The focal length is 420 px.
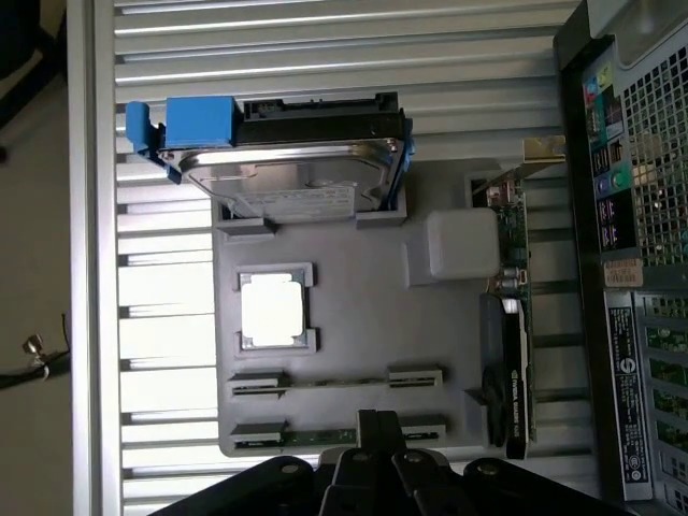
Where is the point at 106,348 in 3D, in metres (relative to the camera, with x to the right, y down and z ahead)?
(-0.180, 0.065, 0.319)

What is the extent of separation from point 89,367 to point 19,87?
1.272 metres

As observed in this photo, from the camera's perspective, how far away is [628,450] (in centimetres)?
28.8

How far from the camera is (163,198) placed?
32.7cm

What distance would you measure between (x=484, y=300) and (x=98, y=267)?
28.9 cm

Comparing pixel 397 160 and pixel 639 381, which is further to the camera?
pixel 639 381

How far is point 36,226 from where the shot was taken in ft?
4.058

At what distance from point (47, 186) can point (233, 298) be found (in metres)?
1.252

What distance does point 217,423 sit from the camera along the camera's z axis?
31.2cm

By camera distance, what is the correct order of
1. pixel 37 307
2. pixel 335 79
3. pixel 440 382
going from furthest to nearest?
1. pixel 37 307
2. pixel 335 79
3. pixel 440 382

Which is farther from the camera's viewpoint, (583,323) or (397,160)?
(583,323)

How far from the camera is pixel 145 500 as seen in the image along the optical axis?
311 millimetres

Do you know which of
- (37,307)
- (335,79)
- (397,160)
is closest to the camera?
(397,160)

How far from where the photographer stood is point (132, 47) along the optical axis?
33.7 centimetres

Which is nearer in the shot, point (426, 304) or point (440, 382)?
point (440, 382)

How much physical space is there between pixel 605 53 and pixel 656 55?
49mm

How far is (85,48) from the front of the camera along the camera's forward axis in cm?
33.6

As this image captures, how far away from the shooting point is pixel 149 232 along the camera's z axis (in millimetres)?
326

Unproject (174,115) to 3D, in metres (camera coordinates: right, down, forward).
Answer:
(-0.065, -0.057, 0.163)

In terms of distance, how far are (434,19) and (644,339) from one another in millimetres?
283

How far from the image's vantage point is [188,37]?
338 mm

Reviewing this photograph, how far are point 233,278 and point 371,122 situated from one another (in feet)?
0.581

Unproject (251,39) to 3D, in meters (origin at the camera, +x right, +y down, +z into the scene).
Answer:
(-0.074, -0.180, 0.337)
